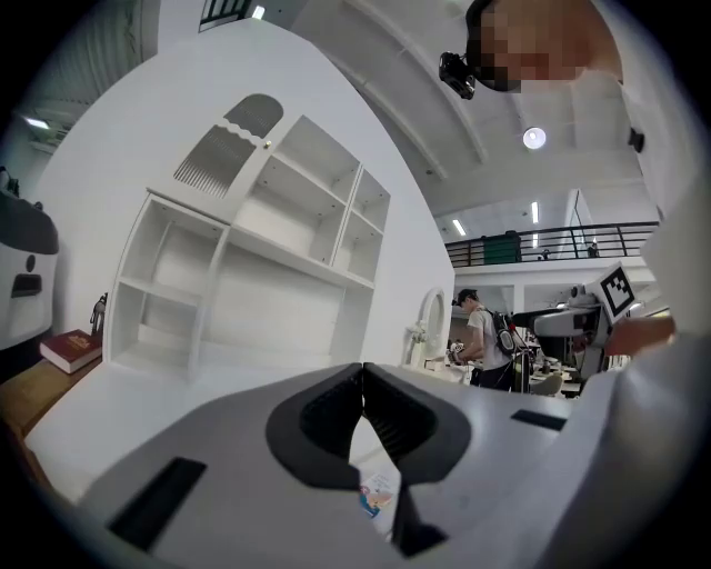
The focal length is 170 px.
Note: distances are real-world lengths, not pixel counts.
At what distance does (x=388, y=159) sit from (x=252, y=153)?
4.478ft

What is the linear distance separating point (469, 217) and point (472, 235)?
61.7 centimetres

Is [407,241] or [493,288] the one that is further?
[493,288]

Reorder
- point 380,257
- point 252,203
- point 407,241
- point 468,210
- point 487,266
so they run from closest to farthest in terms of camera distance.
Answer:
point 252,203 < point 380,257 < point 407,241 < point 487,266 < point 468,210

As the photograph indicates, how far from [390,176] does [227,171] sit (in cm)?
137.7

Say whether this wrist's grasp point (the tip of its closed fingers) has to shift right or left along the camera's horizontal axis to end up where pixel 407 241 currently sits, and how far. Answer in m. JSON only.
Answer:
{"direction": "right", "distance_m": 0.437}

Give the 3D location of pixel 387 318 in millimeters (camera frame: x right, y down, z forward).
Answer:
(218, 286, 1284)

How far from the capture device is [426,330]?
1437mm

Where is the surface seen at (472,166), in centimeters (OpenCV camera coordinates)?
(357.5, -366.4, 406.4)

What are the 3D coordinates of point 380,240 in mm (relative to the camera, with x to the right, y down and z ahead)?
(120, -236, 935)

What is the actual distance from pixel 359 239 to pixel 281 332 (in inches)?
28.15

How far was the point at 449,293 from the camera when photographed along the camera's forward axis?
2.27 m

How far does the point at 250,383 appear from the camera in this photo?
0.50m

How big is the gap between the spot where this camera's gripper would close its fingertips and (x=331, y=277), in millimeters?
747

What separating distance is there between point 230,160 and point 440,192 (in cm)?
590.8

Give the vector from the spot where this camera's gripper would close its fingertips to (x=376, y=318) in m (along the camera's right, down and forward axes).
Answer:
(0.113, 0.212, 1.085)

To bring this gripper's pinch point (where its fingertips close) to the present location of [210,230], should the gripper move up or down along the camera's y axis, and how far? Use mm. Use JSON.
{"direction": "up", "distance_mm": 226}

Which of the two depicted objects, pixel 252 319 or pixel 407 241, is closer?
pixel 252 319

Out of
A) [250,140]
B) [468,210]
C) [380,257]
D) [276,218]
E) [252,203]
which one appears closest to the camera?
[250,140]

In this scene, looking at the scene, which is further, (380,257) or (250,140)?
(380,257)

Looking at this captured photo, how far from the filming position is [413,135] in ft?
12.21

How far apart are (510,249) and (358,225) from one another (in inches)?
177.20

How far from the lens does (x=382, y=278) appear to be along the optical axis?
125.3cm

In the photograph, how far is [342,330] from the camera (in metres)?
0.95

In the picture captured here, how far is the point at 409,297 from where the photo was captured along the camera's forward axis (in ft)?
4.94

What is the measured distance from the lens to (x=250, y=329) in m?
0.69

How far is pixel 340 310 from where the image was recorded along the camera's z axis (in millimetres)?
1019
